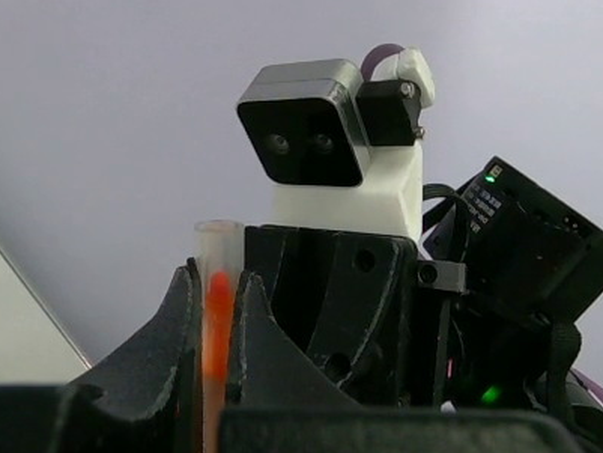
### Pick the nearer of the surface at (131, 355) and the surface at (289, 2).
The surface at (131, 355).

### Where along the depth axis is the surface at (116, 182), counting from the camera?
70.3 centimeters.

### How far from the camera would you say the surface at (537, 313) is?
27.1 centimeters.

### From where this photo was taken, how far away is the surface at (116, 231)?
70.6 centimeters.

### Is the surface at (327, 249) nearer the camera than the surface at (602, 435), or is it the reverse?
The surface at (327, 249).

### How far apart are the surface at (537, 313) and the surface at (602, 435) in real space, point to point?
6.9 centimeters.

